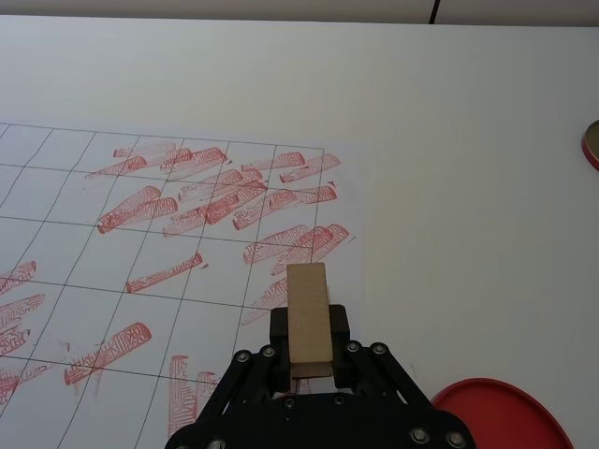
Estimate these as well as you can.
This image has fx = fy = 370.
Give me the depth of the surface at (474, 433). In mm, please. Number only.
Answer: 161
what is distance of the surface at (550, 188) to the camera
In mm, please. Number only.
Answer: 239
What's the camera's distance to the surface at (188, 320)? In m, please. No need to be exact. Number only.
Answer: 0.19
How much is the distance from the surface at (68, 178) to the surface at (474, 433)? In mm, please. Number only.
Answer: 272
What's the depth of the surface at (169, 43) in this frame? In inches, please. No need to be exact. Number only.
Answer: 12
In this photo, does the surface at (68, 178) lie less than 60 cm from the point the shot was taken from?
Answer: Yes.
